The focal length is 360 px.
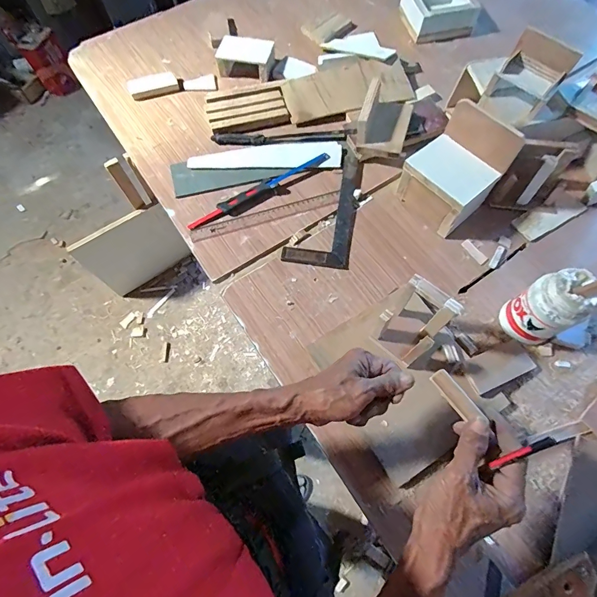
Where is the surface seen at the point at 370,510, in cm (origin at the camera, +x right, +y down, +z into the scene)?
(9.9, 29.1, 49.3)

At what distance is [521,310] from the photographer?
54.2cm

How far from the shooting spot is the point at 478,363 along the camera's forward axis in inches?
21.22

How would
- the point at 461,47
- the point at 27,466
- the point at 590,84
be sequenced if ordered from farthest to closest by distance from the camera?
1. the point at 461,47
2. the point at 590,84
3. the point at 27,466

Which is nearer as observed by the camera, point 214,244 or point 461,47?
point 214,244

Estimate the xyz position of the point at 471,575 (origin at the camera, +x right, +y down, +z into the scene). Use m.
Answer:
(0.224, 0.358, 0.465)

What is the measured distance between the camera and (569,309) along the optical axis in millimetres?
474

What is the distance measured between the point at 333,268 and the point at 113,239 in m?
1.217

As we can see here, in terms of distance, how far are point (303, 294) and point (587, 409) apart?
464 mm

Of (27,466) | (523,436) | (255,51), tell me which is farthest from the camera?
(255,51)

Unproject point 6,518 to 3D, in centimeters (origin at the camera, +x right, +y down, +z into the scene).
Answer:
(-14.2, 10.7, 17.5)

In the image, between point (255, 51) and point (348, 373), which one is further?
point (255, 51)

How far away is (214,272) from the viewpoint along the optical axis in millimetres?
641

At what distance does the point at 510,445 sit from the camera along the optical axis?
340mm

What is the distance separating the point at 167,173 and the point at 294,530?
661 mm

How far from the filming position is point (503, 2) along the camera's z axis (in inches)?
43.09

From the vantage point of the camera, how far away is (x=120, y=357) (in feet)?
4.459

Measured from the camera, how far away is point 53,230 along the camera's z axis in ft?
5.367

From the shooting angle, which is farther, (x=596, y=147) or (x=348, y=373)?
(x=596, y=147)

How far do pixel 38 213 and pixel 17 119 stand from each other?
0.635 metres

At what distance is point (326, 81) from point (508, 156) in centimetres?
41.4

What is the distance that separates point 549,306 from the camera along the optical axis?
49.1 cm

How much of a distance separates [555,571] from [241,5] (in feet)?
4.223
